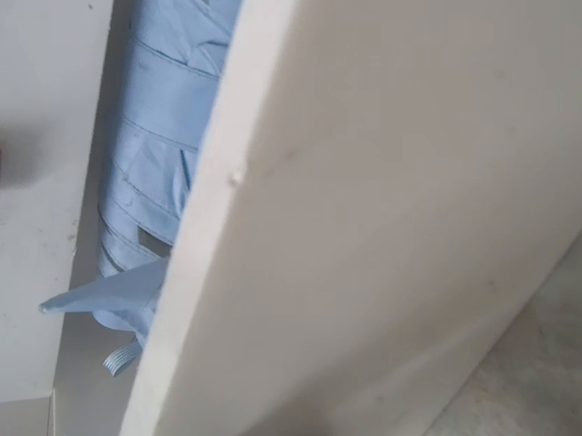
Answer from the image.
Input: For the point at (x=60, y=336) and the point at (x=27, y=117), which is farther from the camera?
Output: point at (x=60, y=336)
Input: Estimate, in the real 3D scene, the distance from the point at (x=194, y=104) to the point at (x=38, y=71). [centimeters]
Output: 5
Input: What's the straight distance from the point at (x=142, y=73) over to the point at (x=60, y=336) in centimeters?
Output: 13
Input: So how far away from us is the point at (x=194, y=104) in this picture in centimeters?
Output: 16
